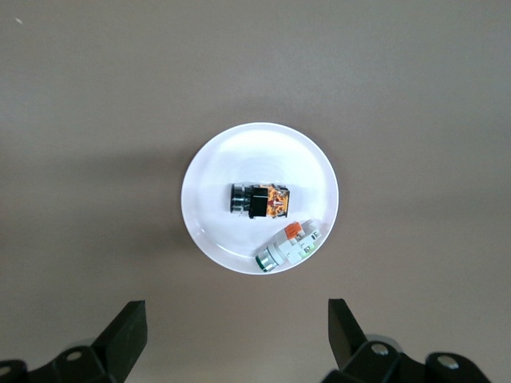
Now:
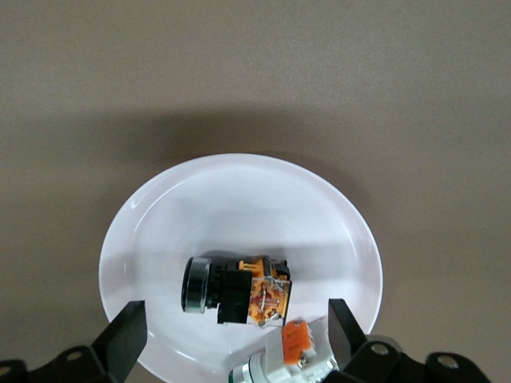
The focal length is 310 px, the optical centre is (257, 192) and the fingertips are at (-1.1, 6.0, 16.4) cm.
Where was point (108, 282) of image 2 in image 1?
[185, 202]
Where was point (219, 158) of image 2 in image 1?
[247, 126]
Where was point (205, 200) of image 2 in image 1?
[238, 152]
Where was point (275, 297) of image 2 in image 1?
[281, 200]
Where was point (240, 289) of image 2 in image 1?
[262, 198]
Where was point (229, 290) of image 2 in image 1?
[256, 198]
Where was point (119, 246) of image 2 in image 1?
[191, 181]
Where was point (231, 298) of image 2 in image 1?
[257, 202]
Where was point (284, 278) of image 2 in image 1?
[285, 191]
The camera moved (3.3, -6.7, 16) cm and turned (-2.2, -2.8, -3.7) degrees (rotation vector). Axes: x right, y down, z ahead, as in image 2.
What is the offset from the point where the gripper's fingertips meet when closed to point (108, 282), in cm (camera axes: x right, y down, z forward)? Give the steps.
Match in image 1: (185, 202)
Lens distortion: small
Corrected for the turn = (185, 202) rotated by (2.2, 2.8, 3.7) degrees = (201, 186)
Parallax in y = 186 − 282 = -96 px
Pixels from centre = 186 − 192 = -6 px
Depth = (focal length × move down − pixels from centre × move ahead) / parallax = (310 × (-6.7) − (-6) × 16) / (-96) = (-2077 − (-96)) / (-96) = -1981 / (-96) = 20.6 cm
Right of the camera = (x − centre x) × depth / focal length = (108 − 257) × 20.6 / 310 = -9.9 cm
Down from the camera = (y − centre y) × depth / focal length = (282 − 192) × 20.6 / 310 = 6.0 cm
From the fingertips = (right, down, depth) − fingertips = (-9.9, 6.0, 20.6) − (-1.1, 6.0, 16.4) = (-8.8, 0.0, 4.2) cm
Between the fingers? no
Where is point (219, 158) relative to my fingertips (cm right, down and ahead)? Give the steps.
Match in image 1: (247, 126)
Lens distortion: small
Corrected for the turn = (247, 126) rotated by (2.2, 2.8, 3.7) degrees = (267, 113)
Parallax in x = 267 − 219 = 48 px
Pixels from centre = 267 − 257 = 10 px
Depth = (focal length × move right − pixels from centre × move ahead) / parallax = (310 × 3.3 − 10 × 16) / 48 = (1023 − 160) / 48 = 863 / 48 = 18.0 cm
Right of the camera = (x − centre x) × depth / focal length = (219 − 257) × 18.0 / 310 = -2.2 cm
Down from the camera = (y − centre y) × depth / focal length = (158 − 192) × 18.0 / 310 = -2.0 cm
From the fingertips = (right, down, depth) − fingertips = (-2.2, -2.0, 18.0) − (-1.1, 6.0, 16.4) = (-1.1, -8.0, 1.6) cm
Between the fingers? no
